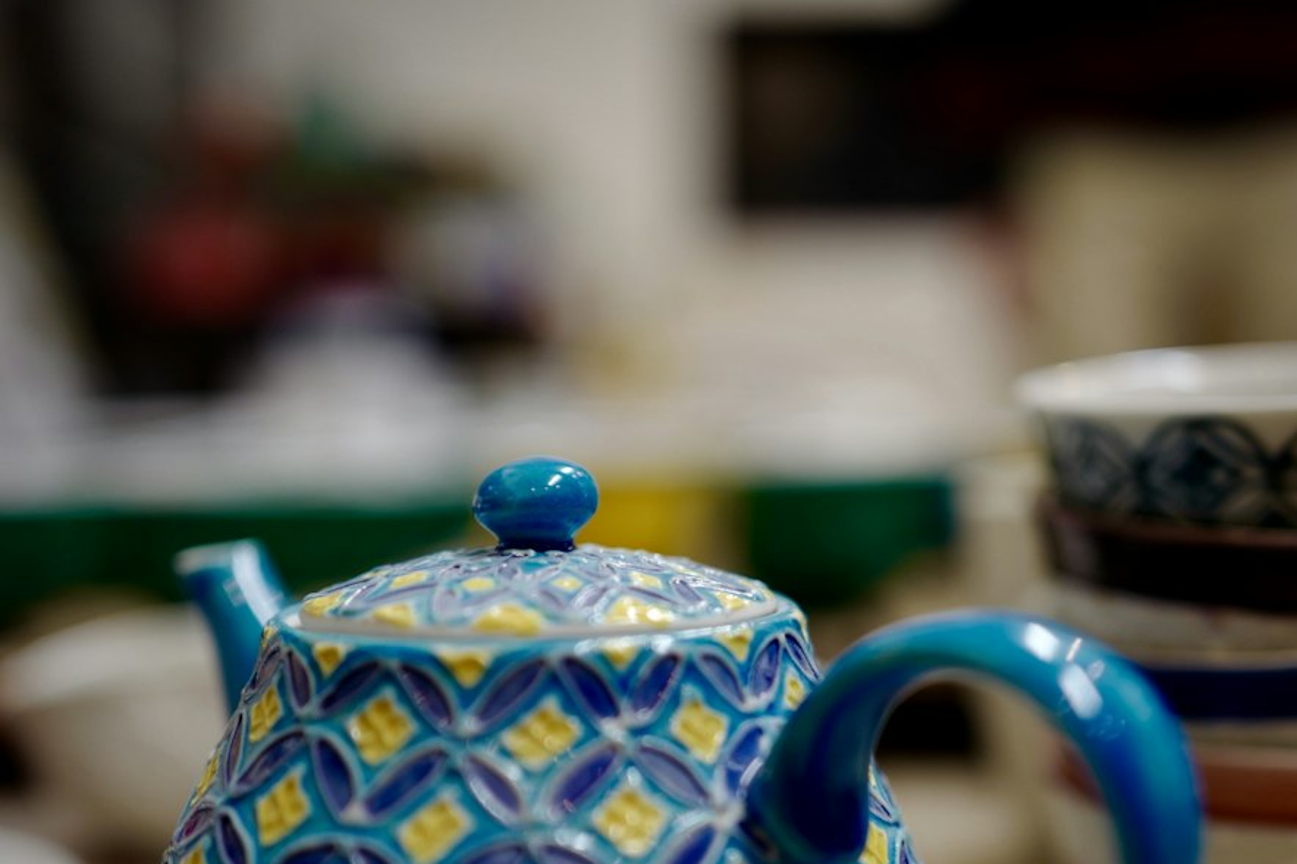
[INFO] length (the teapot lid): 0.079 m
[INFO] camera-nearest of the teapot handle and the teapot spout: the teapot handle
